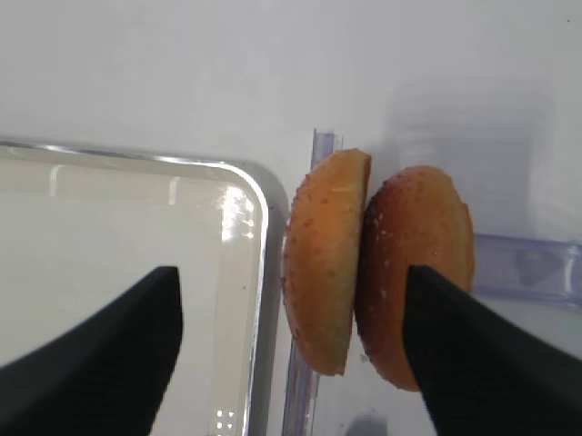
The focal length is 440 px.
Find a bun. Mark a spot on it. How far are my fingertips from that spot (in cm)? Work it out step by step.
Where the fingertips would meet: at (292, 294), depth ≈ 12.2 cm
Bun: at (322, 238), depth ≈ 14.9 cm
Ahead = object depth - fingertip depth = 14.9 - 12.2 = 2.7 cm
Right of the fingertips ≈ 1.0 cm
Down from the fingertips ≈ -1.3 cm
Distance = √(ahead² + right² + down²) = √(2.7² + 1.0² + (-1.3)²) = 3.2 cm
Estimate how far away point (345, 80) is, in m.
0.248
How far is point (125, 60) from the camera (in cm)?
26.3
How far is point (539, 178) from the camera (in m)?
0.238
